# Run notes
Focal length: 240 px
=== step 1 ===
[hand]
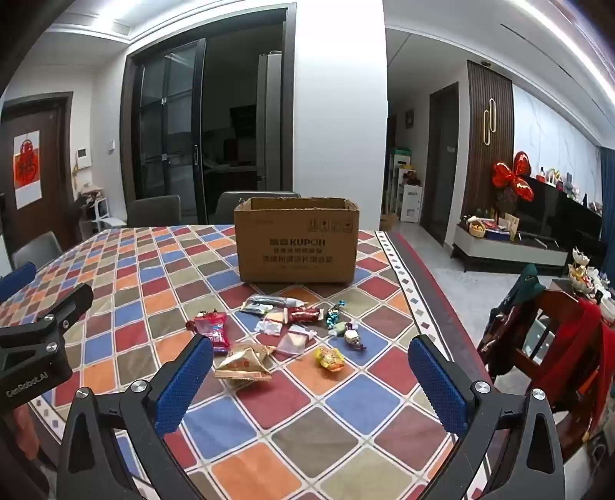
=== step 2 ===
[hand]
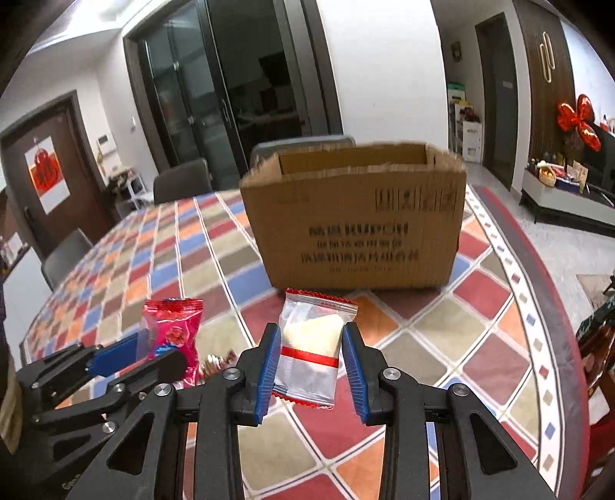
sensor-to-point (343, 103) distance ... 1045mm
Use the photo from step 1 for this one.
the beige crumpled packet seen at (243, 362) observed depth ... 258mm
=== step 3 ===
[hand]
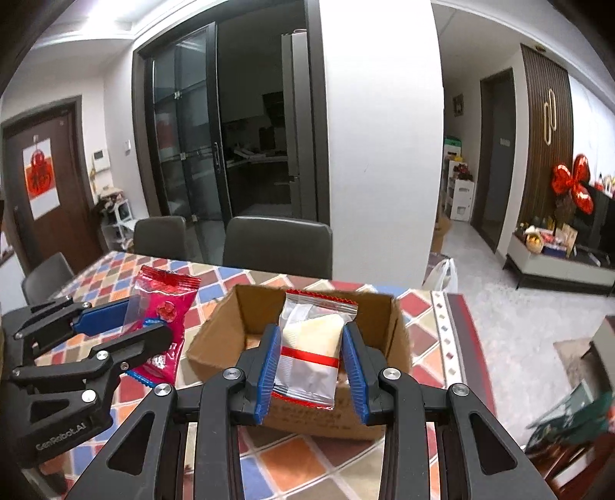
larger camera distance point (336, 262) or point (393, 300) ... point (336, 262)
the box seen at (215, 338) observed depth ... 274mm
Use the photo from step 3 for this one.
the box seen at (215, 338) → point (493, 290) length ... 2113mm
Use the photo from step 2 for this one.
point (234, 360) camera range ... 238mm
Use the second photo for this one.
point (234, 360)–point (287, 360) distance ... 157mm
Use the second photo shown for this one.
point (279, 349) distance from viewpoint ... 105mm
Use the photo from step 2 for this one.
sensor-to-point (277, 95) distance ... 1504mm
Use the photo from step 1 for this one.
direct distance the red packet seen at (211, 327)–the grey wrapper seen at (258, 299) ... 107mm
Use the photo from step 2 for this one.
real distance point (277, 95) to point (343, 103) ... 787mm
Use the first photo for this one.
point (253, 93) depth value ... 1457mm
